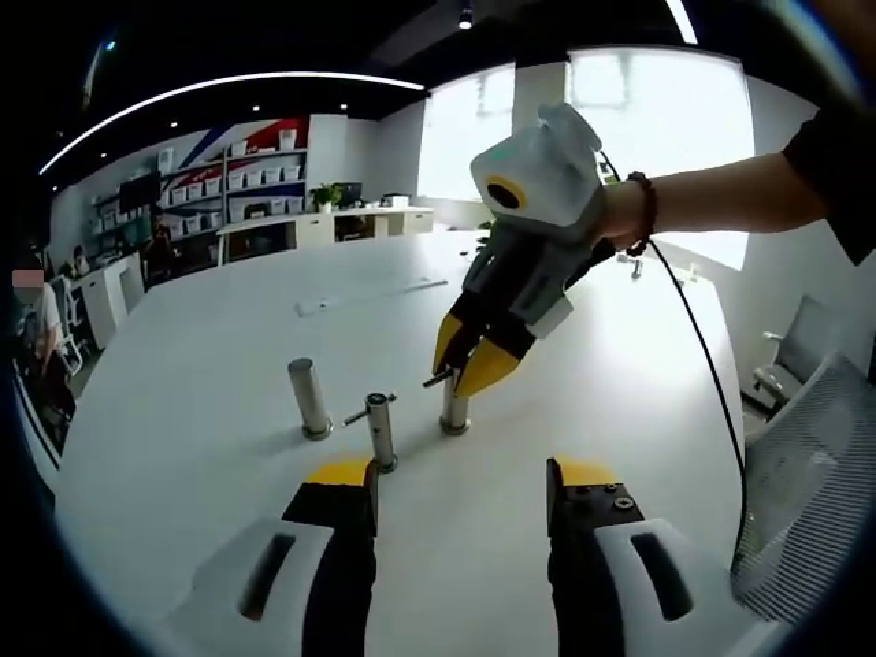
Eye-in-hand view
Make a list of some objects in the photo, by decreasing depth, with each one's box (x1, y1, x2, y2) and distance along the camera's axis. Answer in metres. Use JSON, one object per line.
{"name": "white storage box", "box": [271, 198, 286, 216], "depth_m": 3.871}
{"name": "white storage box", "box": [264, 167, 281, 185], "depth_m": 3.567}
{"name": "white storage box", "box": [279, 129, 297, 151], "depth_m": 3.485}
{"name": "black monitor", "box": [337, 182, 363, 208], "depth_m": 3.275}
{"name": "green potted plant", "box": [309, 183, 342, 212], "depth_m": 2.777}
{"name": "silver metal cylinder", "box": [439, 371, 471, 435], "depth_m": 0.221}
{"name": "silver metal cylinder", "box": [287, 357, 333, 441], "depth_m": 0.199}
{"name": "silver metal cylinder", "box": [365, 393, 397, 472], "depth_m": 0.160}

